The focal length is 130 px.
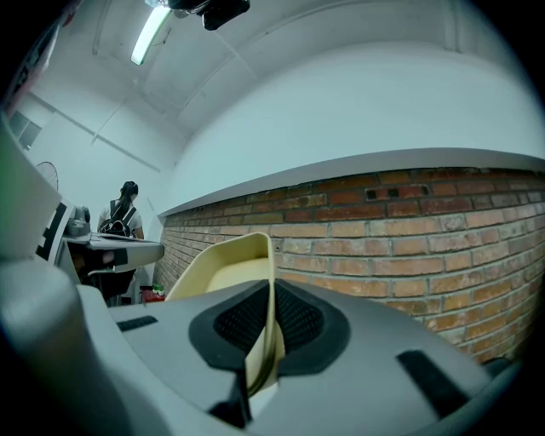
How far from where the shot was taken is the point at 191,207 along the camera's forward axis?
3.053 ft

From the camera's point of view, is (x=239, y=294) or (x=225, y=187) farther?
(x=225, y=187)

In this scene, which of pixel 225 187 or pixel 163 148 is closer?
pixel 225 187

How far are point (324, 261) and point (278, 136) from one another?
500 mm

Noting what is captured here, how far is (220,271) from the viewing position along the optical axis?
0.17 m

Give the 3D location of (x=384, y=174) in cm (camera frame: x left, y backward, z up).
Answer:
(-38.1, -34.4, 14.7)

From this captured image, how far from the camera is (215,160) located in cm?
75.6

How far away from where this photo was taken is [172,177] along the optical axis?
1591 millimetres

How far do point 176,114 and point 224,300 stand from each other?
288.0cm

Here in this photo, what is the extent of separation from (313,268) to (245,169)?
46.4 cm

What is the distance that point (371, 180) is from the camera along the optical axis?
366 mm

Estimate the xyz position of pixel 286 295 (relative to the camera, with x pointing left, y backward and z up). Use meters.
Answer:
(-0.011, -0.089, -0.060)

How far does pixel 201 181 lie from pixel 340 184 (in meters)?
0.80

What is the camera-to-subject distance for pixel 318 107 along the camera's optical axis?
415 millimetres

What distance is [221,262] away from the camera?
174 millimetres

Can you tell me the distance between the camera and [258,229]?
0.56 meters

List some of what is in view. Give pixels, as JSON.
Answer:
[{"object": "person", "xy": [123, 209]}]

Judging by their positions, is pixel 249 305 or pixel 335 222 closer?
pixel 249 305
